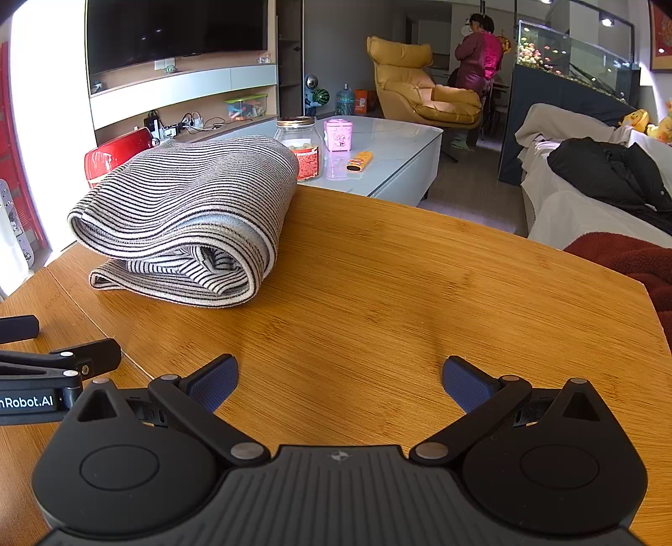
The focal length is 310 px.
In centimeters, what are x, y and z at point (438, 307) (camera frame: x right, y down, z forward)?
(6.1, 1.3, 18.6)

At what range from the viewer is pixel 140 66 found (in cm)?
128.4

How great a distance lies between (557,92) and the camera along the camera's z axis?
1316 mm

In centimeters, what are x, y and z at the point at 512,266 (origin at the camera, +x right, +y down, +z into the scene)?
(13.6, -1.5, 22.0)

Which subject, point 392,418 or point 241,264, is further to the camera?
point 241,264

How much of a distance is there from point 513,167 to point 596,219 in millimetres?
1515

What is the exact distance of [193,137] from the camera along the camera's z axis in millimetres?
1866

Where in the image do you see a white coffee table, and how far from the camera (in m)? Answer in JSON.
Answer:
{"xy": [390, 147], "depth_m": 0.918}

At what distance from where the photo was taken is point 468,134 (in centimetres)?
241.8

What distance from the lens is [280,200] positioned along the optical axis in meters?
0.20

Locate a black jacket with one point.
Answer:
(609,177)

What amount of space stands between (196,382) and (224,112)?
8.755ft

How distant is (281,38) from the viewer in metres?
2.08

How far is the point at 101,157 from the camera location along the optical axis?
63.3cm

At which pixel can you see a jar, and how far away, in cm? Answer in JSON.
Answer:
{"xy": [300, 145], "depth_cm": 60.9}

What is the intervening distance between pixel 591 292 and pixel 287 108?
9.645 feet

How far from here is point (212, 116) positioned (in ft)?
6.82

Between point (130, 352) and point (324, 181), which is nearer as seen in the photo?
point (130, 352)

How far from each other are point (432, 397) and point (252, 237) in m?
0.12
